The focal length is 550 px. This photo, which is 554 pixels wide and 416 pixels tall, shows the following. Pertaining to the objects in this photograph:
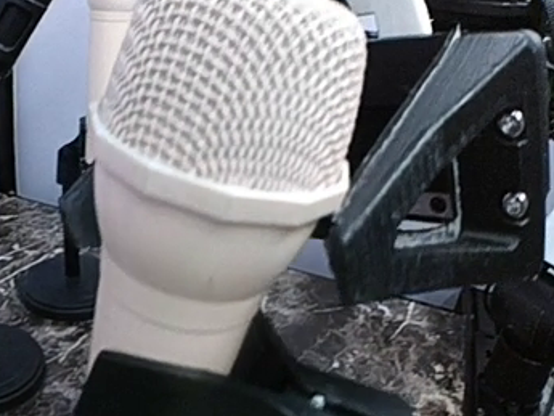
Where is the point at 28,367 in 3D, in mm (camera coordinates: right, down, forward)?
(-210, 132, 418)

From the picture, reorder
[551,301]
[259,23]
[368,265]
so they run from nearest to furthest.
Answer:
1. [259,23]
2. [368,265]
3. [551,301]

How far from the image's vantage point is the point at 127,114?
79mm

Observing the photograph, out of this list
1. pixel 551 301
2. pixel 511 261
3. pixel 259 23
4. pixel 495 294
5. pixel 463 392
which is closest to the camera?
pixel 259 23

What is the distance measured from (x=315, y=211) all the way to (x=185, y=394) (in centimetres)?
4.0

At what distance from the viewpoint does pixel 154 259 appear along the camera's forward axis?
8.2 centimetres

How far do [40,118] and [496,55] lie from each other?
2.623ft

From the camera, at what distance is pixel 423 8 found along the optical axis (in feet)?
0.565

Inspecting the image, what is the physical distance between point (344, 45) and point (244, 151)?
0.022 m

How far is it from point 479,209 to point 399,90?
42 mm

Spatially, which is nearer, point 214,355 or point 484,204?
point 214,355

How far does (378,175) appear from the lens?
4.12 inches

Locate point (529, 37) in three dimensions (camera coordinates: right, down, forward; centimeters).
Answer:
(6.2, -4.3, 12.2)

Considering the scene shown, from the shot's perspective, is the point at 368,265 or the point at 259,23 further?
the point at 368,265

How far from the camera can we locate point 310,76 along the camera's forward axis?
0.256 ft

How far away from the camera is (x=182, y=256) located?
8.1 cm

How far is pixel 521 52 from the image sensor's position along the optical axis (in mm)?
121

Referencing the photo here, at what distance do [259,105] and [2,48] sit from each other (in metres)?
0.304

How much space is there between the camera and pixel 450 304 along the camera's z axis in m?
0.696

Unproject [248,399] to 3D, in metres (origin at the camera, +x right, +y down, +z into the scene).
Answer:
(-0.005, 0.034, 0.093)

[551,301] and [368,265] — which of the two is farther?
[551,301]

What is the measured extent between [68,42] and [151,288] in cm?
75.5

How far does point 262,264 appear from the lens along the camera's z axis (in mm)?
85
